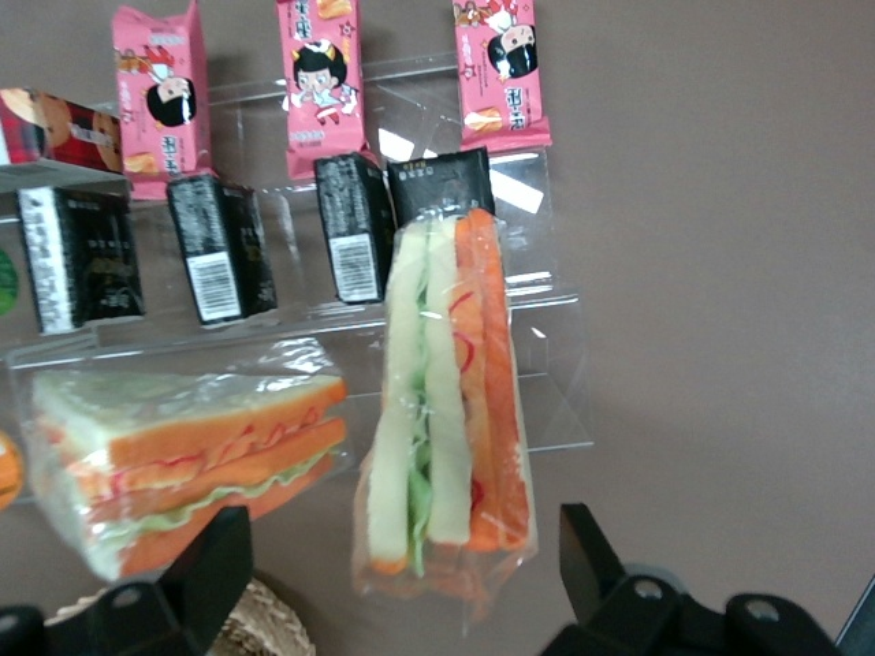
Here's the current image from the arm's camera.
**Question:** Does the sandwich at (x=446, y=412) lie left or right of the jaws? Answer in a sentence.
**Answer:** I'd say right.

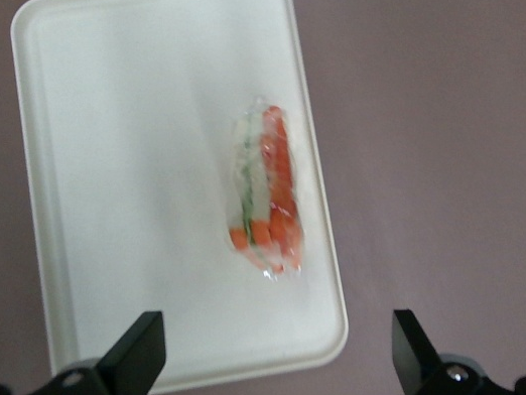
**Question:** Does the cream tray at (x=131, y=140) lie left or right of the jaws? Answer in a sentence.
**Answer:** I'd say left.

